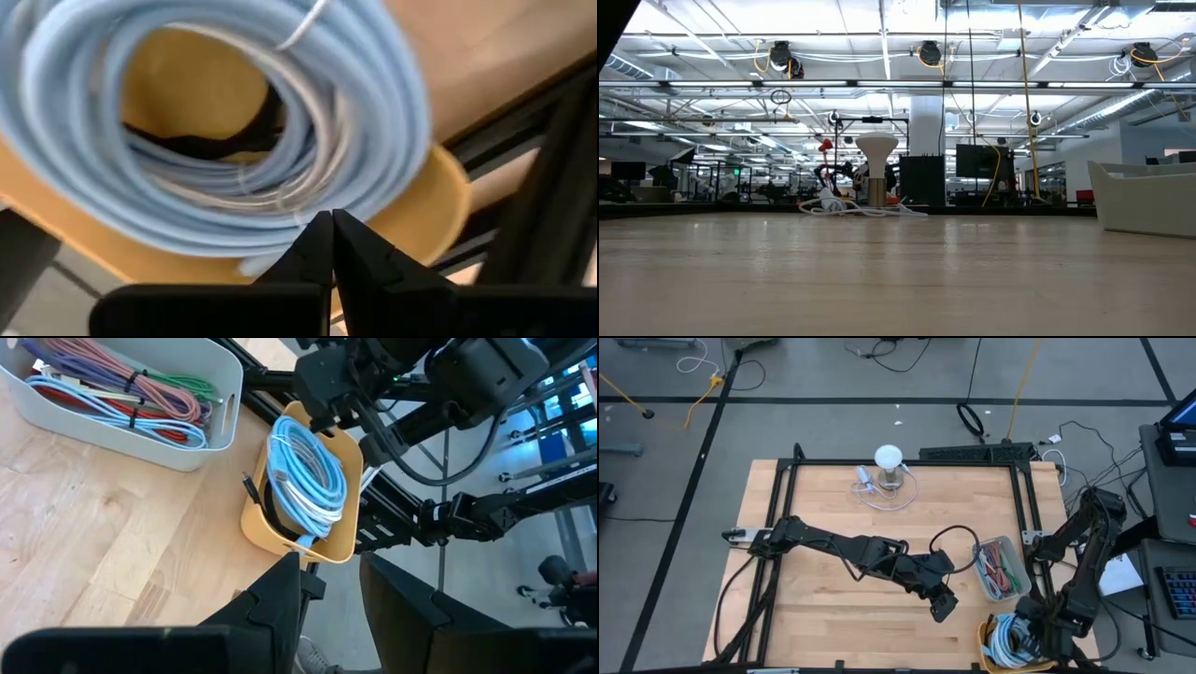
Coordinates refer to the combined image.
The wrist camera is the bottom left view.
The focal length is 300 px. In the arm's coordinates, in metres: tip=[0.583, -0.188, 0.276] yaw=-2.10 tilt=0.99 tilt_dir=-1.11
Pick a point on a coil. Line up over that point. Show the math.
Coil: at (303, 478)
Where the gripper would land: (140, 613)
Gap right in the picture ≈ 0.123 m
Gap up in the picture ≈ 0.152 m
Picture right, in the arm's axes = (cos(yaw), sin(yaw)) = (cos(-2.10), sin(-2.10)) = (-0.505, -0.863)
Picture up, in the arm's axes = (-sin(yaw), cos(yaw)) = (0.863, -0.505)
Move = gap right · picture right + gap up · picture up = 0.123 · (-0.505, -0.863) + 0.152 · (0.863, -0.505) = (0.069, -0.183) m
New position = tip + move = (0.583, -0.188) + (0.069, -0.183) = (0.652, -0.371) m
Length of the move = √(0.069² + (-0.183)²) = 0.196 m
Lined up already (within 0.02 m)? 0.196 ≥ 0.02, so no
